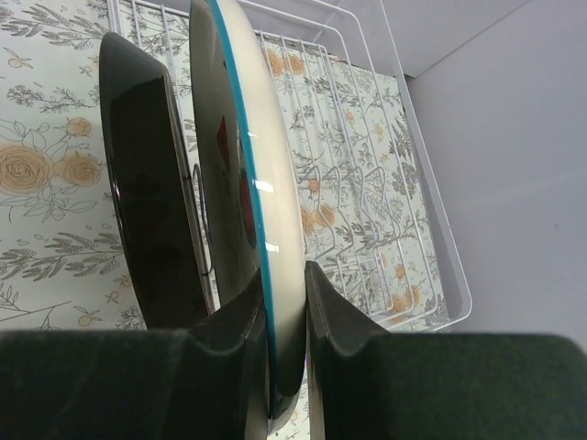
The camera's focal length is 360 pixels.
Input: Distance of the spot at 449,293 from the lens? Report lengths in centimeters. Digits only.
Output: 55.2
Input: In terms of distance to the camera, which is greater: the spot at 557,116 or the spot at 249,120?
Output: spot at 557,116
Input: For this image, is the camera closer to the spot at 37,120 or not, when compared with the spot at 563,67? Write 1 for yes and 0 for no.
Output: 1
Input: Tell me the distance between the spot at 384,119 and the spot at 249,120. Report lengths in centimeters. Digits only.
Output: 49.5
